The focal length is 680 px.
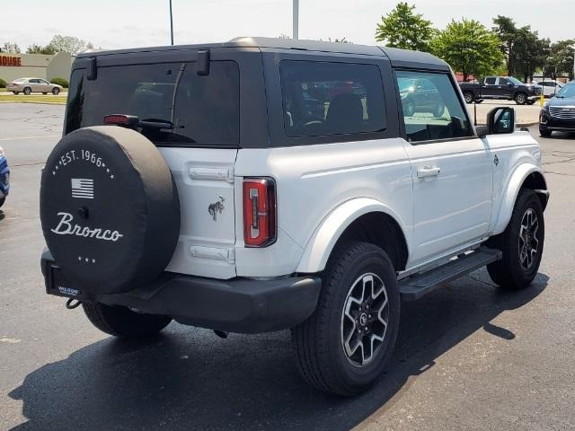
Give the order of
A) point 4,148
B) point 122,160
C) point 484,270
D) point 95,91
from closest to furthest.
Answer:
point 122,160 < point 95,91 < point 484,270 < point 4,148

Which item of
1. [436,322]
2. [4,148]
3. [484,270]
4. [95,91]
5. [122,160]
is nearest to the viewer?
[122,160]

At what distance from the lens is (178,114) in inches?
141

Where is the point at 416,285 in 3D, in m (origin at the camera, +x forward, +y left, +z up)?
(4.29, -0.81, -0.44)

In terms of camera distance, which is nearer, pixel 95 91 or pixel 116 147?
pixel 116 147

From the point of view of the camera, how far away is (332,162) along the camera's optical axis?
362cm

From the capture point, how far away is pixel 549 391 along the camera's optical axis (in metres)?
3.81

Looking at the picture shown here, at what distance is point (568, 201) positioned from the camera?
32.6 ft

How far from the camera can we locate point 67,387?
396cm

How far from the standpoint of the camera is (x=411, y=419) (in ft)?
11.4

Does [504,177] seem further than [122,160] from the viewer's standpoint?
Yes

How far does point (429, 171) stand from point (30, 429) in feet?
8.93

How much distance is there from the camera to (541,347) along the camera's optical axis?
176 inches

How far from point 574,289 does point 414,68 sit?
251 cm

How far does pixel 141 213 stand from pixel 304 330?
1.03 meters

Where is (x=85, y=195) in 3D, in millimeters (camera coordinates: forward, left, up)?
(3354, 991, 99)

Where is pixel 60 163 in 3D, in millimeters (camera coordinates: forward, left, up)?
(3416, 1135, 258)

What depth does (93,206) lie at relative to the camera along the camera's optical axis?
3326 millimetres

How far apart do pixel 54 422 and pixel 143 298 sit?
812 mm

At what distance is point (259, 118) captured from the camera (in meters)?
3.33

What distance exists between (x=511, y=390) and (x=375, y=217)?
1.23m

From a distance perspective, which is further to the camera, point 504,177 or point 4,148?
point 4,148

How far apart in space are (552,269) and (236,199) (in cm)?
416
